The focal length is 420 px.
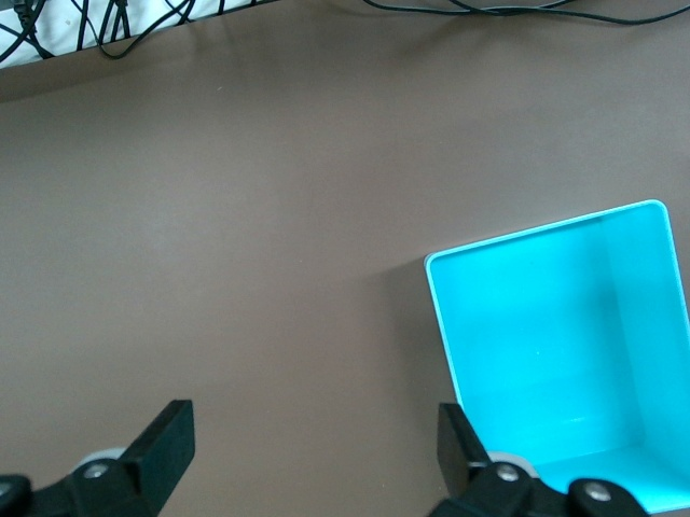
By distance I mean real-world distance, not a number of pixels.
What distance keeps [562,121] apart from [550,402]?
1.149 ft

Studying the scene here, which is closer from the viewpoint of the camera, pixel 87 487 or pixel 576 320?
pixel 87 487

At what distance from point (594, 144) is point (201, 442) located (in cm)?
62.9

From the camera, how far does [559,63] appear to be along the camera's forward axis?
497 mm

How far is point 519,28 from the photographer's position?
0.496m

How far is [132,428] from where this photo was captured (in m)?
0.557

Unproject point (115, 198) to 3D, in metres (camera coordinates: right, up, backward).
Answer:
(-0.300, 0.080, -0.537)

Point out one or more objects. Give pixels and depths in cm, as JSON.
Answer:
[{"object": "turquoise bin", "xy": [539, 345], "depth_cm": 52.2}]

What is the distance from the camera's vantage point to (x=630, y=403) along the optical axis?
1.707 feet

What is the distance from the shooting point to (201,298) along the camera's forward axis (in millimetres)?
540

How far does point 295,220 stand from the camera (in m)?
0.527

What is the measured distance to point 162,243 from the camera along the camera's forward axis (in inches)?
21.18

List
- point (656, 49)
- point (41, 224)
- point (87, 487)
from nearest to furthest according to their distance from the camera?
point (87, 487) < point (656, 49) < point (41, 224)

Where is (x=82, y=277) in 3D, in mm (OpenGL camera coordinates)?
(-350, -23, -547)

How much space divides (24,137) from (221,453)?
49.0 centimetres

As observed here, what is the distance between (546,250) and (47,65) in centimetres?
67.3

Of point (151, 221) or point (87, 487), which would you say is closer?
point (87, 487)

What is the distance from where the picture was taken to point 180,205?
1.749ft
